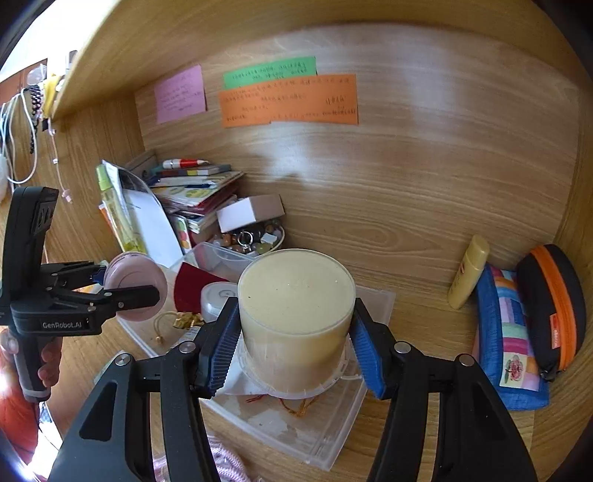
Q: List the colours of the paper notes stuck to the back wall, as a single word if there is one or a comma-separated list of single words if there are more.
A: Purple, green, orange
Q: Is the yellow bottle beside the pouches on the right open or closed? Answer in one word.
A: Closed
Q: Which of the spot at (370, 111) and the cream candle jar located at (295, 315) is at the front, depth-wise?
A: cream candle jar located at (295, 315)
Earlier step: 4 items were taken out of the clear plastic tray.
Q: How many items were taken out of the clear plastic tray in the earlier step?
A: In the earlier step, 4 items were taken out of the tray.
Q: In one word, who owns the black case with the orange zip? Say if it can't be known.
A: Unknown
